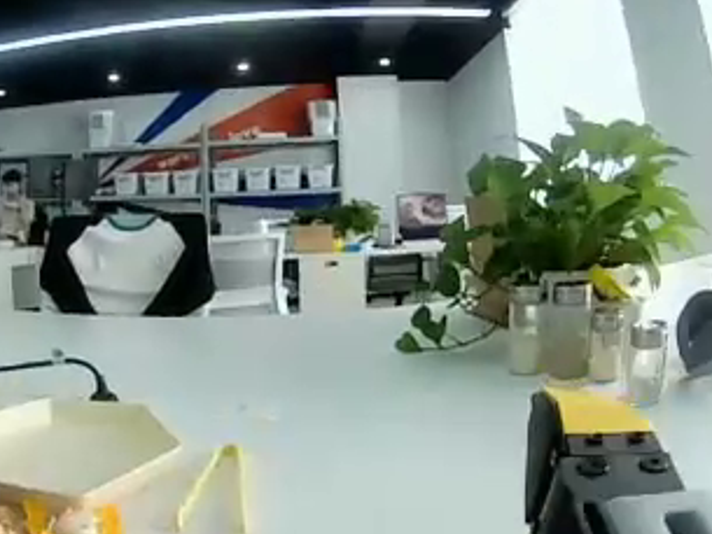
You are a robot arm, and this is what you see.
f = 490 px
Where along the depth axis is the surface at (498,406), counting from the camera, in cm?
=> 54.3
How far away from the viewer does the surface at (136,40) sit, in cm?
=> 398.7
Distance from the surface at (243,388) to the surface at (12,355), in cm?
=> 41.4
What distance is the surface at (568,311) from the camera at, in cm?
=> 59.9
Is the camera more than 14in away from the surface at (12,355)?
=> yes
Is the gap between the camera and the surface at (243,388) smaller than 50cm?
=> no
